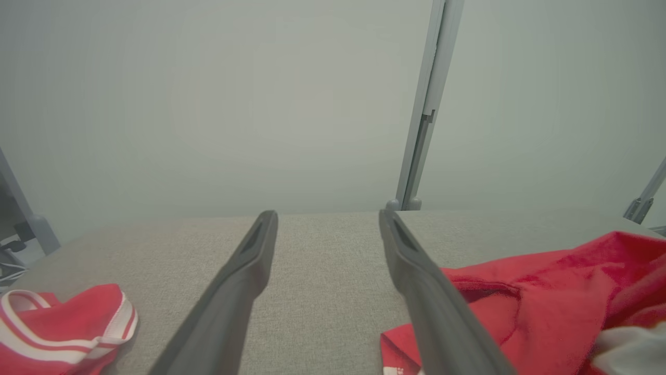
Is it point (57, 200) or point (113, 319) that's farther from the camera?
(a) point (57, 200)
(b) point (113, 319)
a
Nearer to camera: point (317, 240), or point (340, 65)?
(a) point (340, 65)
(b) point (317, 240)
b
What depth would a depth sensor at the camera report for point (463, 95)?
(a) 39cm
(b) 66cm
b
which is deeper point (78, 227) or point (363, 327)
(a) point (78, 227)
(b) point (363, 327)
a
